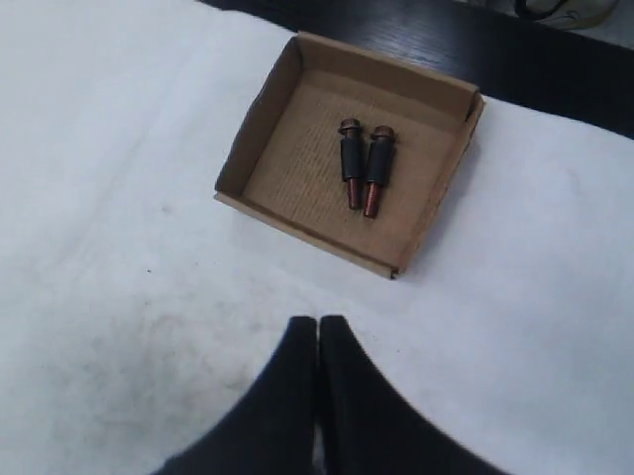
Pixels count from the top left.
From the camera's viewpoint, the farther of the point at column 101, row 33 and the box near column 306, row 233 is the point at column 101, row 33.
From the camera's viewpoint, the farther of the point at column 199, row 459 and the point at column 212, row 46 is the point at column 212, row 46.
From the camera's viewpoint, the farther of the point at column 442, row 436 and the point at column 607, row 218 is the point at column 607, row 218.
